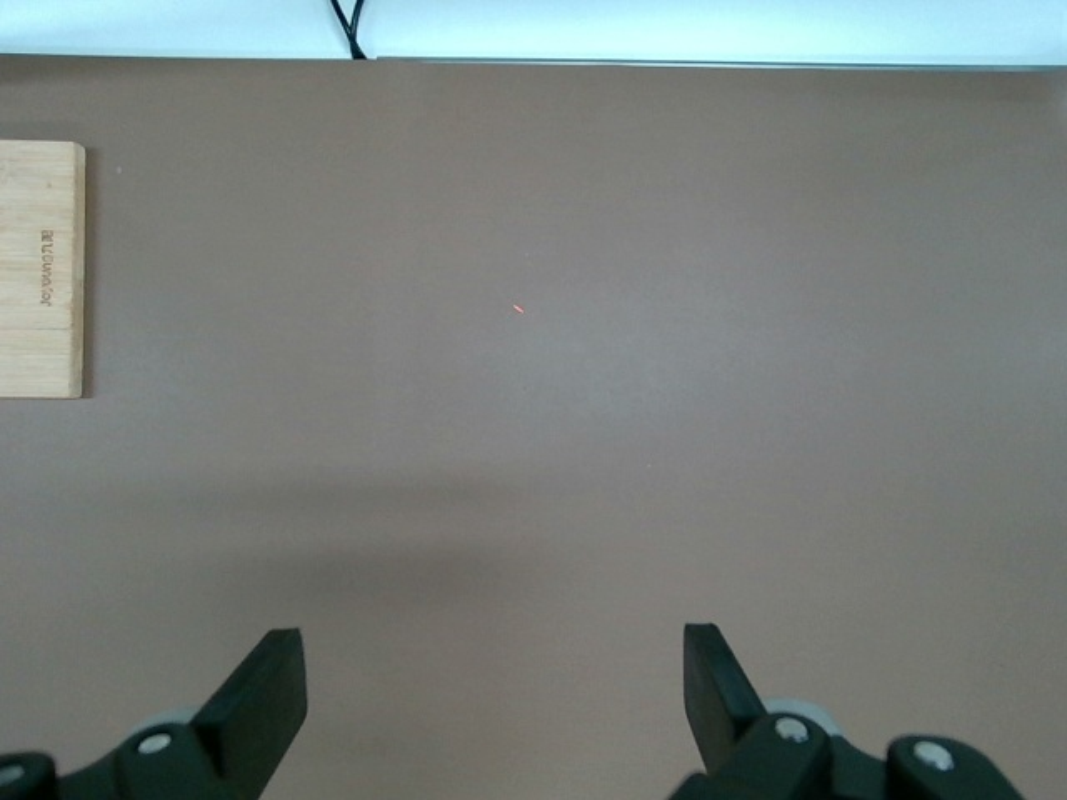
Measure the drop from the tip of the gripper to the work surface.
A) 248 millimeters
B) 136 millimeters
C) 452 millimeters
C) 452 millimeters
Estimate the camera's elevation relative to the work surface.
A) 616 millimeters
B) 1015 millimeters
A) 616 millimeters
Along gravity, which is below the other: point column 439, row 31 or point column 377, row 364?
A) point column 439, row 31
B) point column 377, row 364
B) point column 377, row 364
